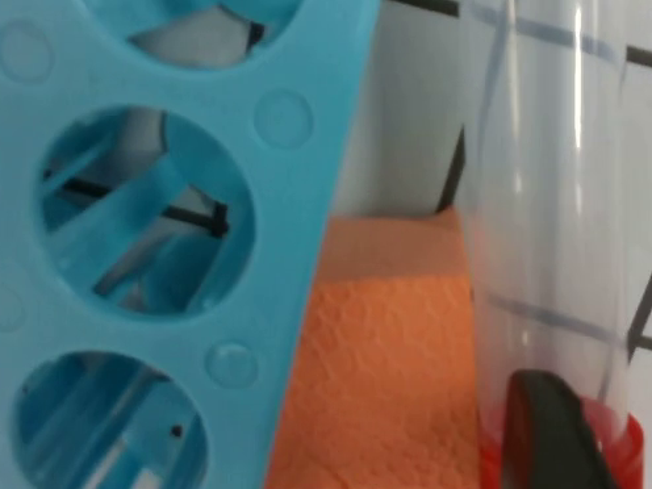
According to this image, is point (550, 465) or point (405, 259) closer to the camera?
point (550, 465)

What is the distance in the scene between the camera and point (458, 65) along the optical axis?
13.4 centimetres

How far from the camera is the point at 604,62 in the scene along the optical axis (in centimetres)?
12.4

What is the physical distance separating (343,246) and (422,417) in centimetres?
2.7

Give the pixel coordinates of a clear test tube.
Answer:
(548, 168)

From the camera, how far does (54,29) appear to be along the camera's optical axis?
0.09 metres

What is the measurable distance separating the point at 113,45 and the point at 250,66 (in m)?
0.01

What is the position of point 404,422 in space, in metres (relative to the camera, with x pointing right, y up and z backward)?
(0.011, -0.025, -0.112)

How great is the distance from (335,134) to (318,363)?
0.04 m

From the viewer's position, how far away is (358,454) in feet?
0.38

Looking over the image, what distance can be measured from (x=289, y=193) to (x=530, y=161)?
4.8 cm

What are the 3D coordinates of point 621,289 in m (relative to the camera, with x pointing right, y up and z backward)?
(0.051, -0.008, -0.138)

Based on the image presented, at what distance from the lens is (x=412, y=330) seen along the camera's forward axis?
11.0 cm

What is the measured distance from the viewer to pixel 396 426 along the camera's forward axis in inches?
4.43

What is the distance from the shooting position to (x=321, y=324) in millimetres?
111

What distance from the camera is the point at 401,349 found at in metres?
0.11
